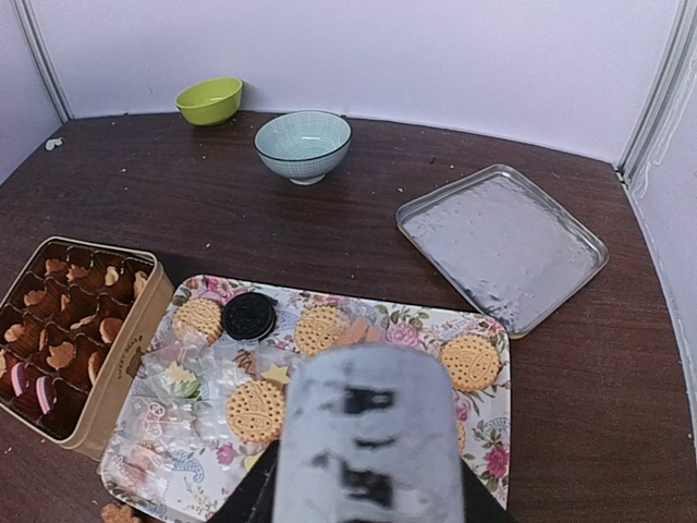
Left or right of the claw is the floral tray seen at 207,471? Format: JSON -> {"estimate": "left"}
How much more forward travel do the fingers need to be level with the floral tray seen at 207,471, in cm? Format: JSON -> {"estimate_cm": 8.1}
